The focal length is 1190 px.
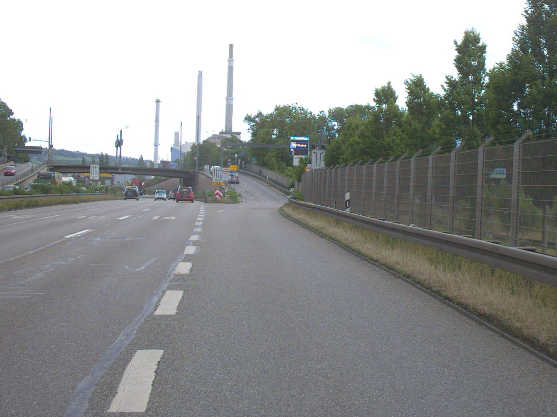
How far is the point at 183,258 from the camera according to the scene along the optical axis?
2453 centimetres

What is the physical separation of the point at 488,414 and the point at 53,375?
357 cm

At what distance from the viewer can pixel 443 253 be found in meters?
20.3

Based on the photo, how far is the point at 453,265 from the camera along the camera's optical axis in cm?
1885

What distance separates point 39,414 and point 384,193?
27757mm

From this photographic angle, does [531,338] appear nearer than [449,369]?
No

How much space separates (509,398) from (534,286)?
6348 millimetres

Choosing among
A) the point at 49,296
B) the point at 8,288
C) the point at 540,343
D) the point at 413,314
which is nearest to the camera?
the point at 540,343

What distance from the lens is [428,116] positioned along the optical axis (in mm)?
43889

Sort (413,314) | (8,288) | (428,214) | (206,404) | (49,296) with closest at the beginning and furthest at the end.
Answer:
(206,404) → (413,314) → (49,296) → (8,288) → (428,214)

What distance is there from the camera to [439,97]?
43762 millimetres

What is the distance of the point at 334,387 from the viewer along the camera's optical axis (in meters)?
9.10

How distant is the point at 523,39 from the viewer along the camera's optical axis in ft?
92.0

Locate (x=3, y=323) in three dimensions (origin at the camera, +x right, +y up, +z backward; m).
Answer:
(-2.98, -1.24, -12.95)

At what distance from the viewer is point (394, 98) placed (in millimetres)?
52178

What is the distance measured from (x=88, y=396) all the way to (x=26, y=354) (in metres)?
2.19

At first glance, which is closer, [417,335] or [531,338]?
[531,338]

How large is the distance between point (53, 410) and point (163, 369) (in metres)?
1.91

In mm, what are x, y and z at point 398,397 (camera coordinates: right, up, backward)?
(870, -1357, -8634)

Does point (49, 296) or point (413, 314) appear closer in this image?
point (413, 314)

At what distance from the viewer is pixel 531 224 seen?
689 inches

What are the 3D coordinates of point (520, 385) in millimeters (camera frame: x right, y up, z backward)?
(1877, -1363, -9238)

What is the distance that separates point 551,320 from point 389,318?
239cm
